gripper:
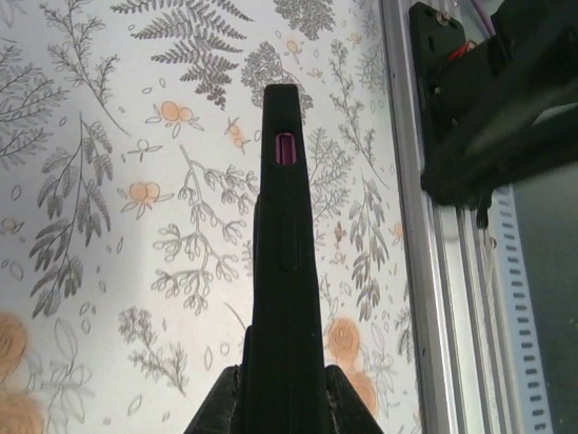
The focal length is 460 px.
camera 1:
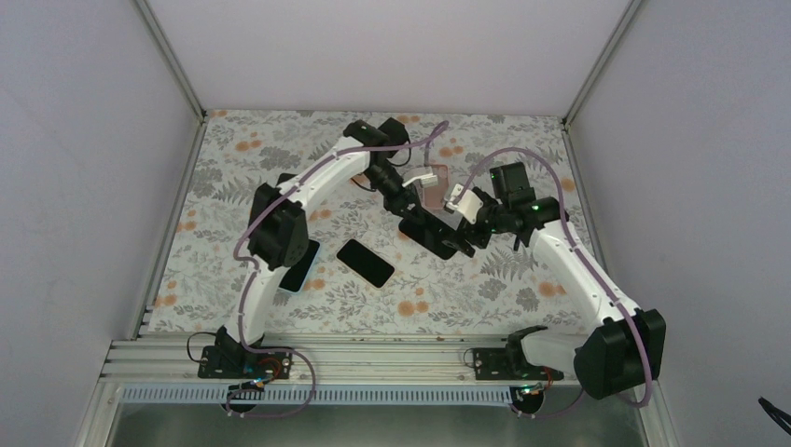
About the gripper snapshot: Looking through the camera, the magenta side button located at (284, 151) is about 12.3 cm away.
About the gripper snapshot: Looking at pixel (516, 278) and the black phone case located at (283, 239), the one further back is pixel (516, 278).
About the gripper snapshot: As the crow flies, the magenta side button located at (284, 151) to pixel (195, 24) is 22.5 cm.
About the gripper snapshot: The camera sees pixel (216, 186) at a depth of 28.4 cm.
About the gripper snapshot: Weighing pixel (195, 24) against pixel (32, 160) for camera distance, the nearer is pixel (32, 160).
